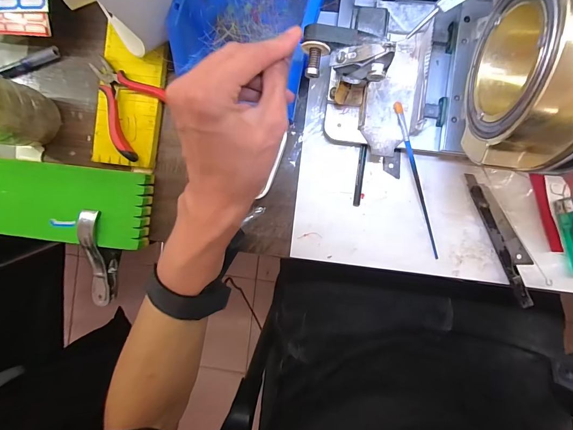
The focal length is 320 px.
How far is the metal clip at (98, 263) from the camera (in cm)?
35.7
